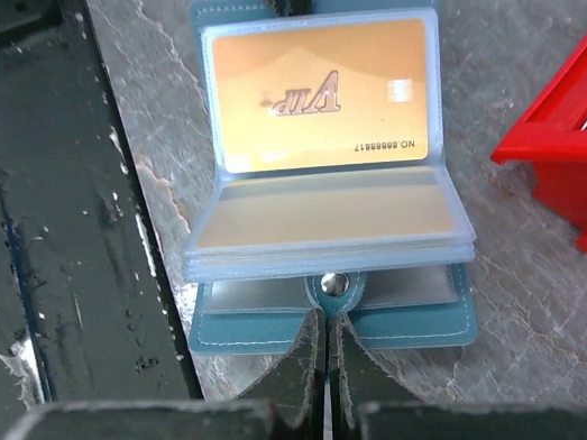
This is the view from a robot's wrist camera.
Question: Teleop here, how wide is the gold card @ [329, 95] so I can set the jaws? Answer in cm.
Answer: 5.4 centimetres

